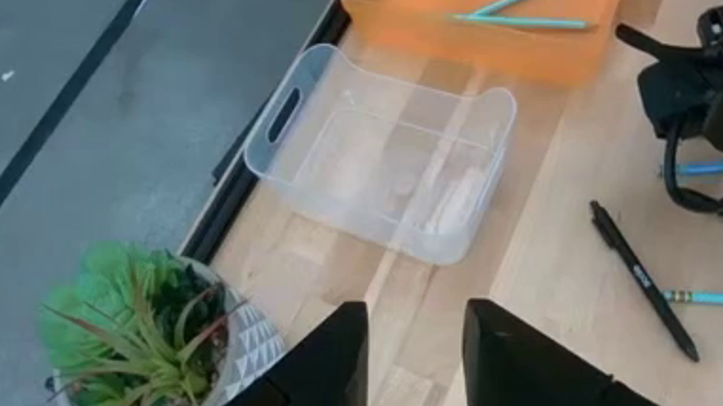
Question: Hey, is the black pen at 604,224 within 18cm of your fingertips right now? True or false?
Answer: False.

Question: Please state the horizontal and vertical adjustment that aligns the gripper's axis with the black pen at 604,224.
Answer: Right by 18.8cm, down by 11.5cm.

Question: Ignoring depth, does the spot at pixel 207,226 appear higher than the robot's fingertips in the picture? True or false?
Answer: True.

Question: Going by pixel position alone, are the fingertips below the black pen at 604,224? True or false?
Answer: True.

